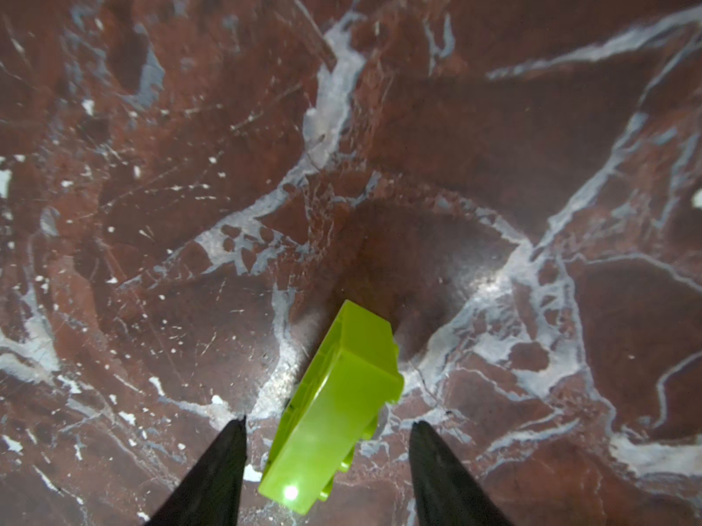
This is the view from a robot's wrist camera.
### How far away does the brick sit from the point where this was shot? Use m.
Roughly 0.087 meters.

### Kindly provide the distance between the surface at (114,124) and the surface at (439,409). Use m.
Roughly 0.158 meters.

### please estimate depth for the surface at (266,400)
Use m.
Roughly 0.127 meters.

